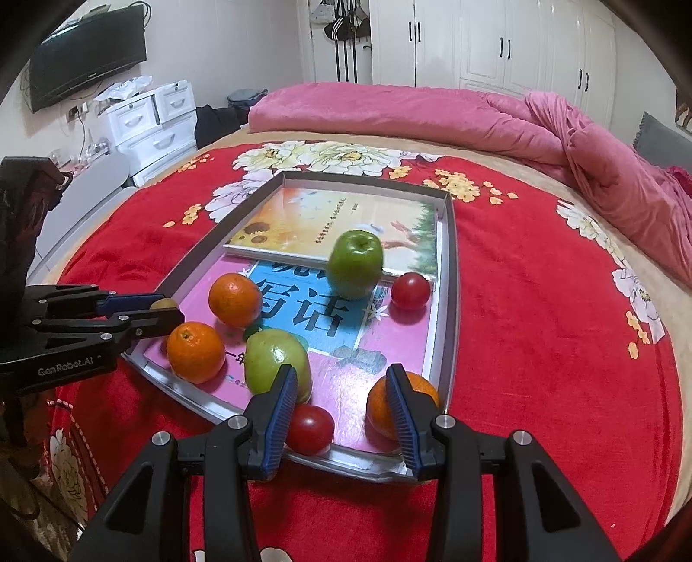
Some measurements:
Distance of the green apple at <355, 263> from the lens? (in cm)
16.6 cm
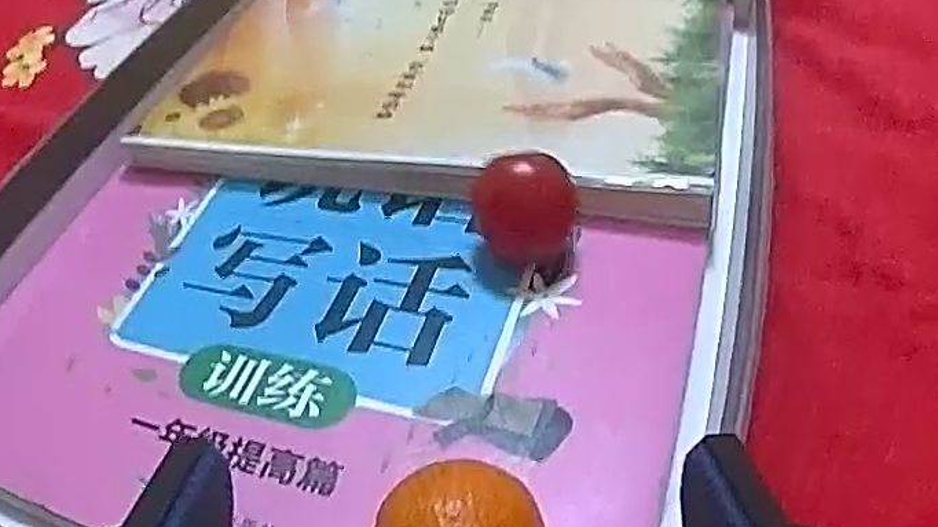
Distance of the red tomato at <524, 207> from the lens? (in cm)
22.4 cm
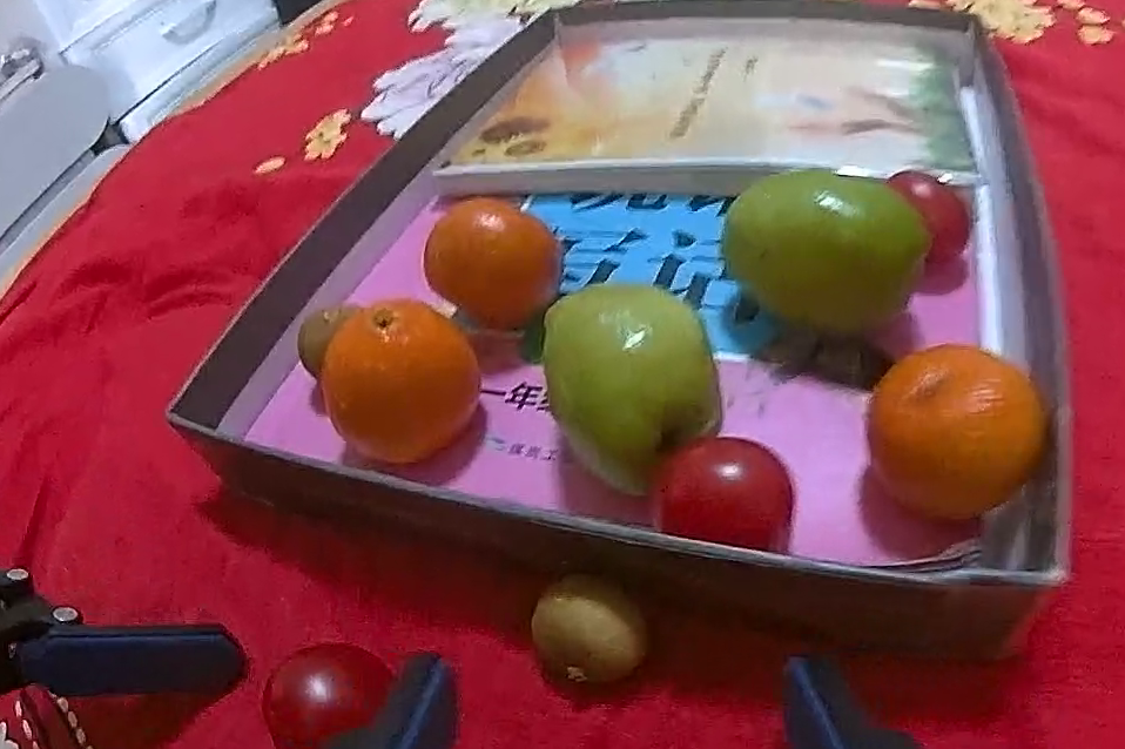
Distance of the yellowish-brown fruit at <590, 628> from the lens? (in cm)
13.9 cm
